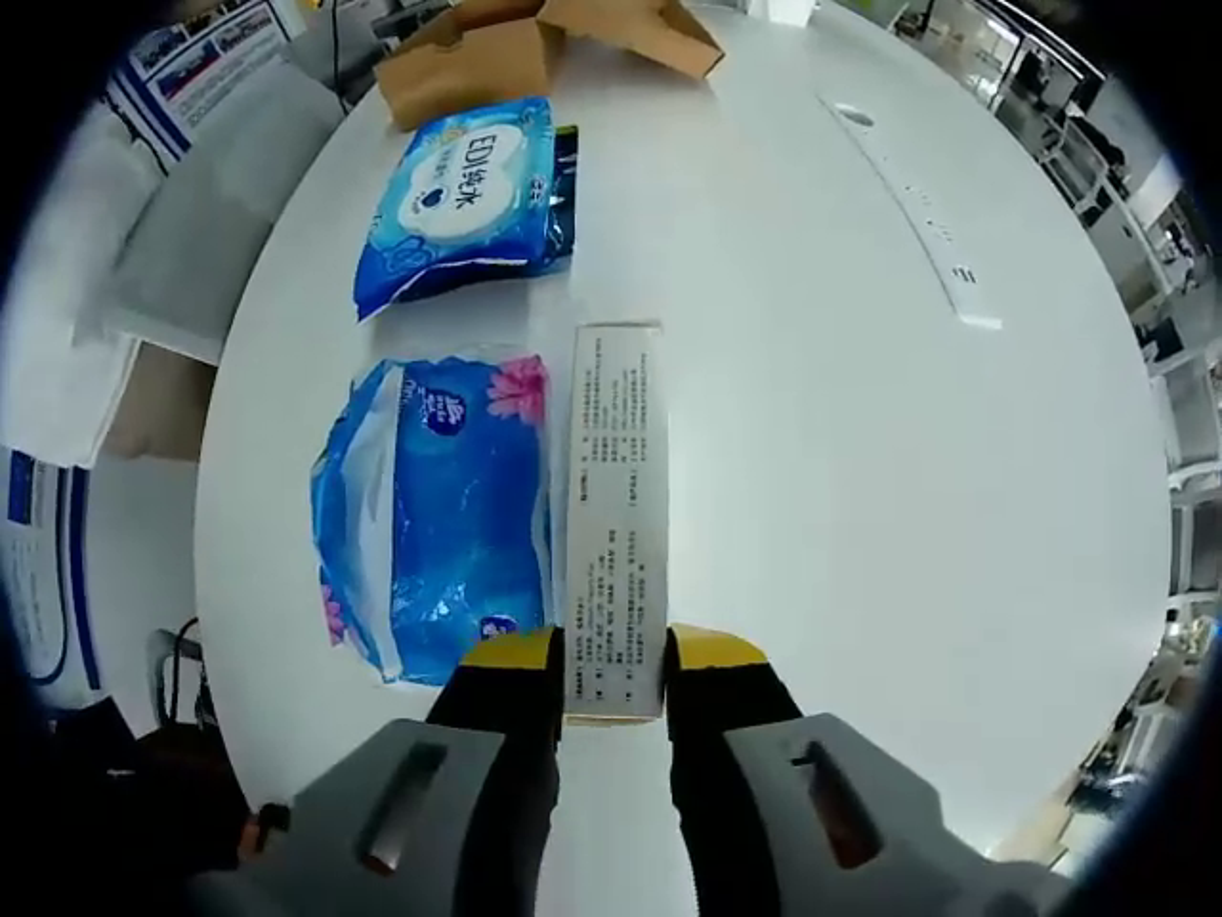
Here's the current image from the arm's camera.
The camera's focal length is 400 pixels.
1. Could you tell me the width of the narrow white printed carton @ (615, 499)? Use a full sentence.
The width across the narrow white printed carton @ (615, 499) works out to 25 mm.
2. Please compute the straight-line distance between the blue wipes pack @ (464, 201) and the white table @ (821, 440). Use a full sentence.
The estimated distance from the white table @ (821, 440) to the blue wipes pack @ (464, 201) is 219 mm.
